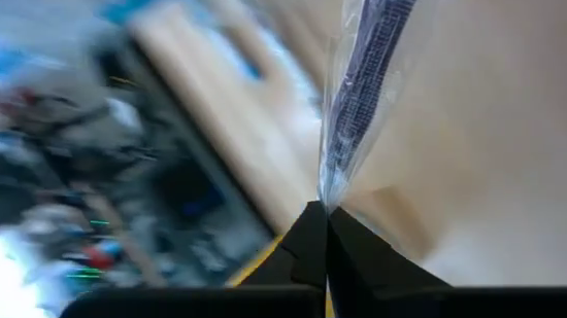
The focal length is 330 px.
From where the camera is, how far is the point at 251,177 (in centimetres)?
40.8

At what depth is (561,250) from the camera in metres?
0.18

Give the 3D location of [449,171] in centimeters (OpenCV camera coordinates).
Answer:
(10.5, 0.8, 20.6)

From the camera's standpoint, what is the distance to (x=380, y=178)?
0.828 feet

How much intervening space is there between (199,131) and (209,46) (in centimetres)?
13.0

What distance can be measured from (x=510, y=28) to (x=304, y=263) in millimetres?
149

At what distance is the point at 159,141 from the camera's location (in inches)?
17.30

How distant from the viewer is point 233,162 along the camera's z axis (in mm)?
419

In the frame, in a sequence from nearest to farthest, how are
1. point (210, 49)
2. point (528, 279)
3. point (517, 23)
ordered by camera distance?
1. point (517, 23)
2. point (528, 279)
3. point (210, 49)

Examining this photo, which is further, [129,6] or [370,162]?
[370,162]

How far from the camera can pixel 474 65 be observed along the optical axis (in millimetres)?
165

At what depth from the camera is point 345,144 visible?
0.10m

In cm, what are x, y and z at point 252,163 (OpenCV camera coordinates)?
(-3.6, 0.5, 38.7)

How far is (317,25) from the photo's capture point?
0.22 meters

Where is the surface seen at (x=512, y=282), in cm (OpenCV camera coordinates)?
(15.2, 8.2, 21.5)

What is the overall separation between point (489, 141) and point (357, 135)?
0.397 feet

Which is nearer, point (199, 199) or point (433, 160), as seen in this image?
point (433, 160)

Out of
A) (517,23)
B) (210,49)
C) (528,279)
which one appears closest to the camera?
(517,23)

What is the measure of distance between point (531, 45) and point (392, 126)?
0.09m

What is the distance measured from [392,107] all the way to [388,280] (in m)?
0.17

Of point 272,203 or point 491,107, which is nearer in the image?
point 491,107

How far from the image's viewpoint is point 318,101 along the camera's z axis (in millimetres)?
257

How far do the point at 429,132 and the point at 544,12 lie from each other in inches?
3.29
